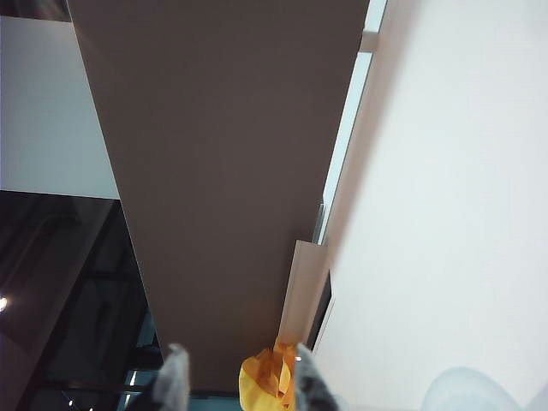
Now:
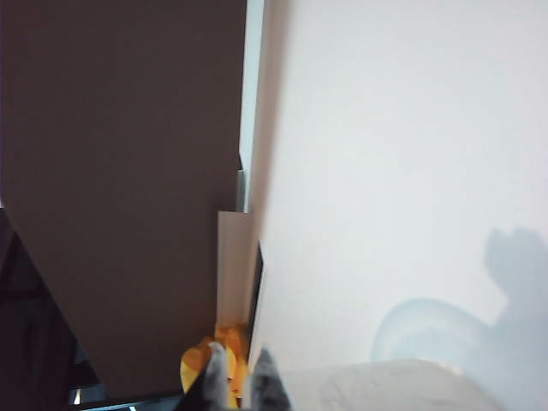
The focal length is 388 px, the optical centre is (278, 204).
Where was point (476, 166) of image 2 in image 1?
[522, 281]
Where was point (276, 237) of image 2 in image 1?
[347, 276]
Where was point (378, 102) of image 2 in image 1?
[455, 200]
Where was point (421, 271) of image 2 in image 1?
[473, 348]
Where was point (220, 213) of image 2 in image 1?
[297, 242]
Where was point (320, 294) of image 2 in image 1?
[383, 339]
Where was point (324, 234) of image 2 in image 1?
[393, 289]
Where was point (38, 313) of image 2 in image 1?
[112, 294]
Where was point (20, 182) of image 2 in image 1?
[140, 194]
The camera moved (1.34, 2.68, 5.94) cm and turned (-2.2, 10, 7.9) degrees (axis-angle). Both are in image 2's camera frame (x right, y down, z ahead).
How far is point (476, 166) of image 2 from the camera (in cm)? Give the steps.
Same point in image 1: (522, 281)
Lens distortion: small
Corrected for the turn = (522, 281) rotated by (2.2, -10, -7.9) degrees = (442, 233)
Parallax in y = 233 - 166 = 67 px
Pixels from centre = 233 - 204 = 29 px
Depth = (focal length * move down - pixels from centre * move ahead) / parallax = (388 * 2.68 - 29 * 5.94) / 67 = (1039.84 - 172.26) / 67 = 867.58 / 67 = 12.9 cm
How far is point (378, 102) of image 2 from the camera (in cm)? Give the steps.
Same point in image 1: (455, 200)
Lens distortion: small
Corrected for the turn = (455, 200) rotated by (2.2, -10, -7.9) degrees = (376, 167)
Parallax in y = 167 - 102 = 65 px
Pixels from centre = 167 - 204 = -37 px
Depth = (focal length * move down - pixels from centre * move ahead) / parallax = (388 * 2.68 - (-37) * 5.94) / 65 = (1039.84 - (-219.78)) / 65 = 1259.62 / 65 = 19.4 cm
